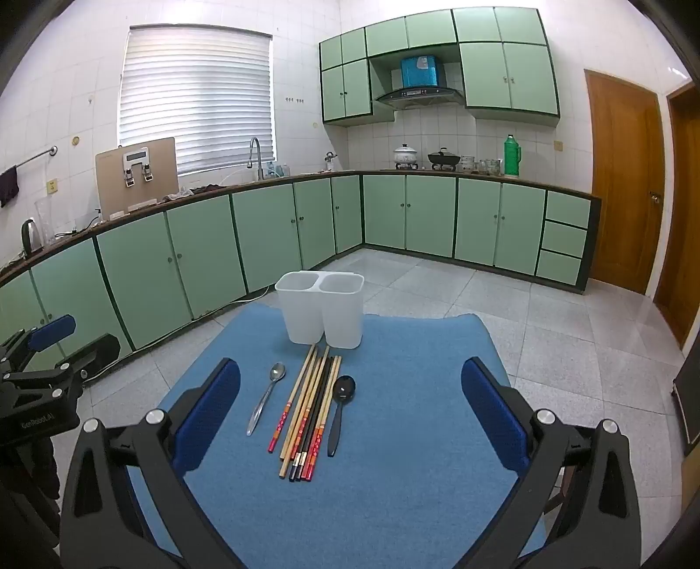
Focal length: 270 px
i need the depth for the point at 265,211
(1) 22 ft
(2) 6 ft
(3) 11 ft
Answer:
2
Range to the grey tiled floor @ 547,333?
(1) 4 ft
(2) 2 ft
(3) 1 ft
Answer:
1
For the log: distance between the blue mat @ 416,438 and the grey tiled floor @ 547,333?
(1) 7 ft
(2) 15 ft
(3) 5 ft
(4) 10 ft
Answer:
3
